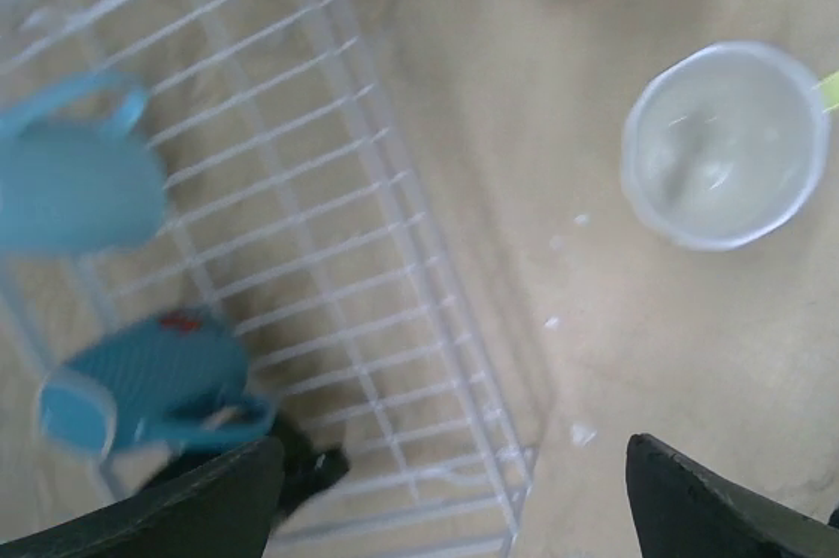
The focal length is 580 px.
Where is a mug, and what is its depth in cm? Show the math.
Pixel: (81, 182)
Opposite edges: (83, 73), (83, 252)
Size in pixels = 252 - 73 = 179 px
Actual size: about 10.0 cm
Depth = focal length * actual size / size in pixels = 580 * 10.0 / 179 = 32.4 cm
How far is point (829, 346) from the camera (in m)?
0.367
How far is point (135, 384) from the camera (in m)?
0.327
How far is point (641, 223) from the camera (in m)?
0.369
